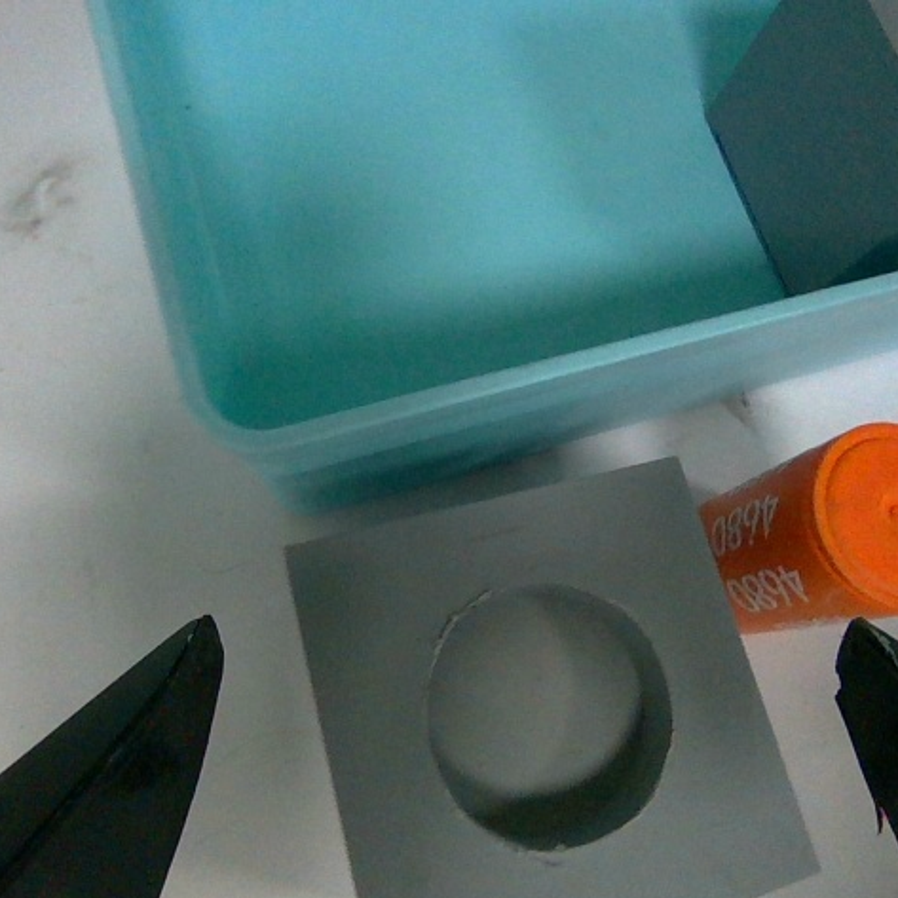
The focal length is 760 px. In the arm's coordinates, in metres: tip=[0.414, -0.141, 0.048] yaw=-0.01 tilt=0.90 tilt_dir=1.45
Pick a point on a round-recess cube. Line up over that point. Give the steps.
Round-recess cube: at (543, 712)
Spot straight below the gripper: (449, 666)
Offset right in the image ~ 0.019 m
Offset up in the image ~ -0.009 m
Image right, in the arm's axes = (cos(yaw), sin(yaw)) = (cos(-0.01), sin(-0.01)) = (1.000, -0.010)
Image up, in the arm's axes = (-sin(yaw), cos(yaw)) = (0.010, 1.000)
Move = offset right * image right + offset up * image up = 0.019 * (1.000, -0.010) + (-0.009) * (0.010, 1.000) = (0.019, -0.009) m
Goal = tip + move = (0.414, -0.141) + (0.019, -0.009) = (0.433, -0.150) m
Distance to move = sqrt(0.019**2 + (-0.009)**2) = 0.021 m
Lined up before moving (within 0.02 m)? 0.021 >= 0.02, so no
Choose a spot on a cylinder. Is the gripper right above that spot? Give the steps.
Cylinder: at (855, 530)
Spot straight below the gripper: (449, 666)
Offset right in the image ~ 0.091 m
Offset up in the image ~ 0.032 m
Image right, in the arm's axes = (cos(yaw), sin(yaw)) = (cos(-0.01), sin(-0.01)) = (1.000, -0.010)
Image up, in the arm's axes = (-sin(yaw), cos(yaw)) = (0.010, 1.000)
Move = offset right * image right + offset up * image up = 0.091 * (1.000, -0.010) + 0.032 * (0.010, 1.000) = (0.091, 0.031) m
Goal = tip + move = (0.414, -0.141) + (0.091, 0.031) = (0.505, -0.110) m
Distance to move = sqrt(0.091**2 + 0.031**2) = 0.096 m
Lined up (within 0.02 m)? 0.096 >= 0.02, so no
